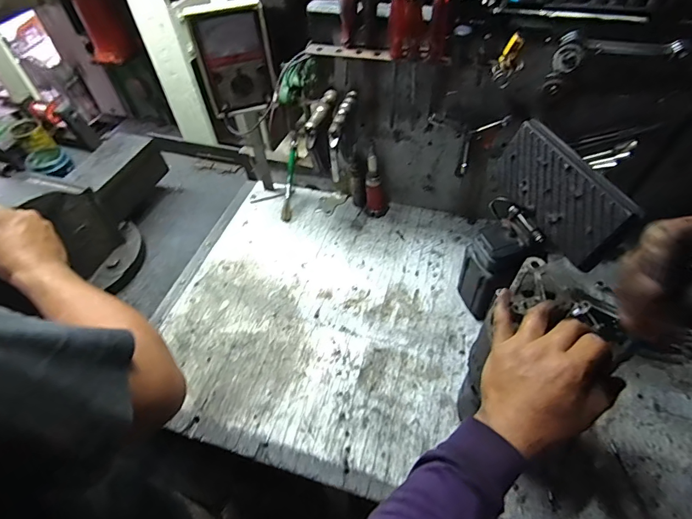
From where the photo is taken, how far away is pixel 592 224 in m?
0.51

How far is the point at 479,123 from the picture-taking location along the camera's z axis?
0.73 metres

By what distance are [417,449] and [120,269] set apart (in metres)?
0.66

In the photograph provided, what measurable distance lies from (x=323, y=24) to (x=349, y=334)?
520 mm

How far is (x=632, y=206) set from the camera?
1.586ft

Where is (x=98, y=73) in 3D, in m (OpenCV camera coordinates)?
(-0.945, -0.711, 1.561)

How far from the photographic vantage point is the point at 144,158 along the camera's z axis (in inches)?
37.11

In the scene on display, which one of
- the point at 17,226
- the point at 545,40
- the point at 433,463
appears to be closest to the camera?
the point at 433,463

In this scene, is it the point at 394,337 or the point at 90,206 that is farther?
the point at 90,206

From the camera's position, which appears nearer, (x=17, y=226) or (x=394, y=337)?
(x=17, y=226)

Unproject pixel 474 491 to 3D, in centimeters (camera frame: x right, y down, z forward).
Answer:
(11.0, 19.9, 35.0)

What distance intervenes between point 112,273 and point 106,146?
32.0 cm

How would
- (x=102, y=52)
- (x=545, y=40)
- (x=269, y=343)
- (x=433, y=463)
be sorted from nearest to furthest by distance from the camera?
(x=433, y=463)
(x=545, y=40)
(x=269, y=343)
(x=102, y=52)

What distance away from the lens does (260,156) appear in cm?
91.6

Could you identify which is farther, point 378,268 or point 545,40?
point 378,268

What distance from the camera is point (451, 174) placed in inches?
32.38

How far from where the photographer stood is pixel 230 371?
2.283ft

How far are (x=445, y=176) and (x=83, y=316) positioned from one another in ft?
2.18

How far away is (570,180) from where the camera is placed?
53.6 centimetres

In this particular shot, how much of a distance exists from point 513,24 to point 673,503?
690mm

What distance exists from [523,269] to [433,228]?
0.39 metres

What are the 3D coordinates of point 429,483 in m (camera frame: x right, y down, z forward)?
(0.074, 0.198, 0.360)

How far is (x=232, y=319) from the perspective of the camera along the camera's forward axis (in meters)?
0.76
